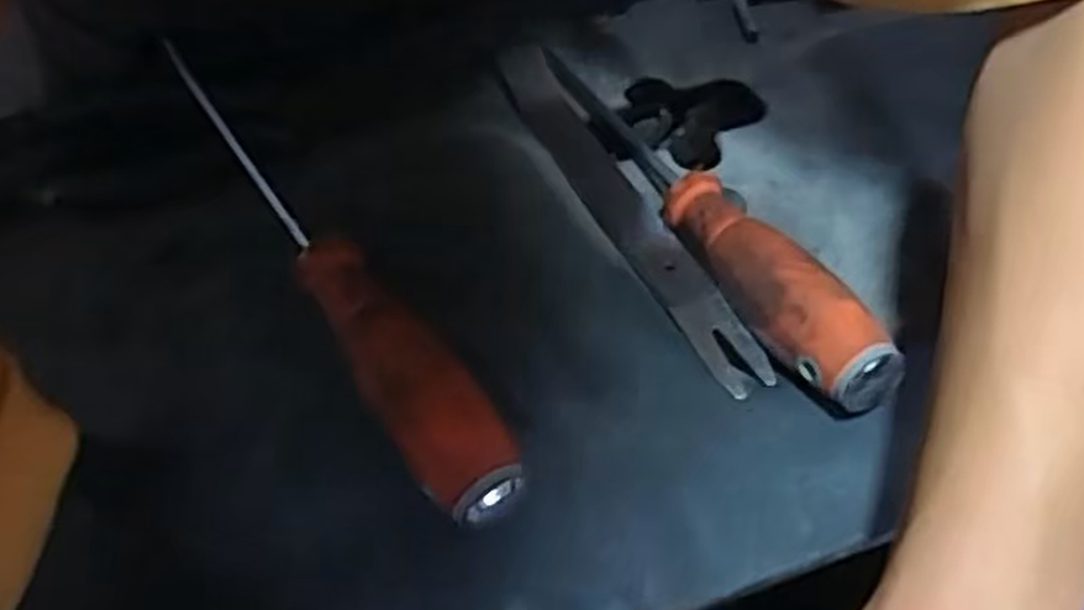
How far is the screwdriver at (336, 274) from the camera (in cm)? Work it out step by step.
Edges: (167, 38), (489, 523)
Actual size parallel to the image plane ≈ 20.5 cm
Apparent size = √((489 − 167)² + (523 − 38)²) = 582 px
Focal length ≈ 960 px
Distance = focal length × actual size ÷ apparent size = 960 × 20.5 ÷ 582 = 33.8 cm
